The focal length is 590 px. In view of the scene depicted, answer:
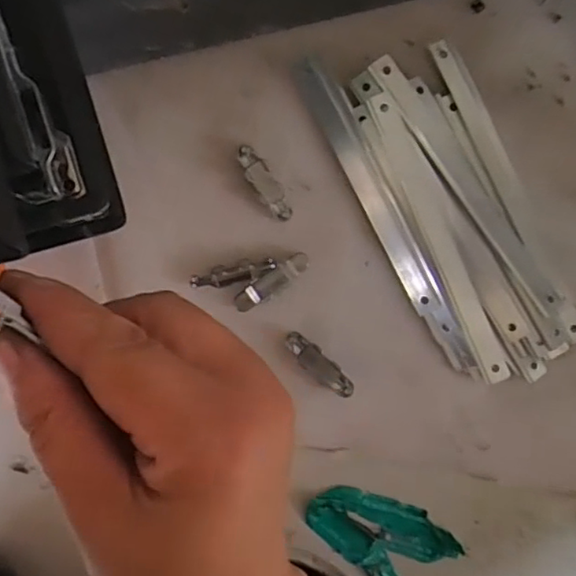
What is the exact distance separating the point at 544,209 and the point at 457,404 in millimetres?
161

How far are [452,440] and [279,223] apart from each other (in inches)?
8.19

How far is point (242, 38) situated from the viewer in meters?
0.421

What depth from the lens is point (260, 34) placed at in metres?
0.423

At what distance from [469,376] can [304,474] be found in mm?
140

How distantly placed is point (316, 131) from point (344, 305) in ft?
0.415

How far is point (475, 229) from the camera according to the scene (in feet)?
1.424

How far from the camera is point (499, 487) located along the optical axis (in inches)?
17.98

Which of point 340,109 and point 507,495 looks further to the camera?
point 507,495

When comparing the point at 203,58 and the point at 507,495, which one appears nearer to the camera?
the point at 203,58

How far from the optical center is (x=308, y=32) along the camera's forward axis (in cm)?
42.5

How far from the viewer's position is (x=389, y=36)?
0.430m

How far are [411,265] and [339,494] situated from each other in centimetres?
17.6

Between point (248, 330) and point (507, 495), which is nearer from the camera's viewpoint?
point (248, 330)

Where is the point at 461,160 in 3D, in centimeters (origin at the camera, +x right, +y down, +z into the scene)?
(12.7, -9.4, 43.5)

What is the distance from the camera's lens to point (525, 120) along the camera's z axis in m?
0.448

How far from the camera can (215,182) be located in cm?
42.3

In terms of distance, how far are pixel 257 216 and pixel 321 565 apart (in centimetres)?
24.1

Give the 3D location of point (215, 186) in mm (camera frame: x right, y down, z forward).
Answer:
(-52, -72, 423)

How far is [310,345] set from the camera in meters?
0.419

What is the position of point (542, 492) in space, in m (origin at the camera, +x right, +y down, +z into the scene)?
(0.200, 0.161, 0.467)
